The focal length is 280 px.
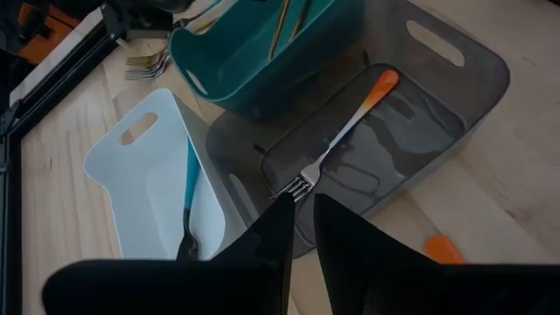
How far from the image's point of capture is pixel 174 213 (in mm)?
333

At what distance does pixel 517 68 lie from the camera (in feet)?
0.768

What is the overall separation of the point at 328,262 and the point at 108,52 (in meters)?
0.624

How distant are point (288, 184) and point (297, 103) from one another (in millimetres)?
90

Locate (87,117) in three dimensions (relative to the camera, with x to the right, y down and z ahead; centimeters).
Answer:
(-34.9, -7.7, 50.5)

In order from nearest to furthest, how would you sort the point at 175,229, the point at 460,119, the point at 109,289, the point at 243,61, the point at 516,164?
1. the point at 109,289
2. the point at 516,164
3. the point at 460,119
4. the point at 175,229
5. the point at 243,61

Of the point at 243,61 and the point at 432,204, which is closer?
the point at 432,204

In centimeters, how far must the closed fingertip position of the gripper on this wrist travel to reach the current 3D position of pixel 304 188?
16.7

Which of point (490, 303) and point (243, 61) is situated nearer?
point (490, 303)

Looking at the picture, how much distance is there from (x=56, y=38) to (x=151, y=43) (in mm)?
2533

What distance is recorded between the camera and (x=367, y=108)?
0.272m

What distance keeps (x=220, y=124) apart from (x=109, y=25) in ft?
1.412

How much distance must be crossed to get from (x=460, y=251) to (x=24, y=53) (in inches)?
126.05

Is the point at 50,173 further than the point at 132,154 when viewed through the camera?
Yes

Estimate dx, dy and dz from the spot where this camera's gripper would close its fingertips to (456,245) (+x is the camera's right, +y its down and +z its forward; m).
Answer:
(0.121, 0.045, 0.102)

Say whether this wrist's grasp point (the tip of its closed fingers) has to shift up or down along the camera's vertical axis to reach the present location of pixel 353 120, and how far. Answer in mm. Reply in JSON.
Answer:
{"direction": "up", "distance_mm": 58}

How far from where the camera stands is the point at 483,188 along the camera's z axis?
216mm

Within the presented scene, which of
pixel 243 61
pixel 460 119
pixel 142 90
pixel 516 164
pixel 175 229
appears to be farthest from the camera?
pixel 142 90

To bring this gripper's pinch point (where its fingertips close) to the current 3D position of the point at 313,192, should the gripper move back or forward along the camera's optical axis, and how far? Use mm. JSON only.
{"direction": "forward", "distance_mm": 161}

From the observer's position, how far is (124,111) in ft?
1.513

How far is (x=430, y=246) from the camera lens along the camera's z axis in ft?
0.712

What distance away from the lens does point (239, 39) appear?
0.377 meters

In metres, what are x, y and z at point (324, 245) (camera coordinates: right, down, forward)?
(0.013, 0.027, 0.090)

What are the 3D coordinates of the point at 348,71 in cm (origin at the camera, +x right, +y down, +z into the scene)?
(7.0, -9.3, 29.6)

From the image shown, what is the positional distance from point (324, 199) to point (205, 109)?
0.311 meters

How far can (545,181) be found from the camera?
20.2 cm

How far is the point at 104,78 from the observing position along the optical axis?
525 millimetres
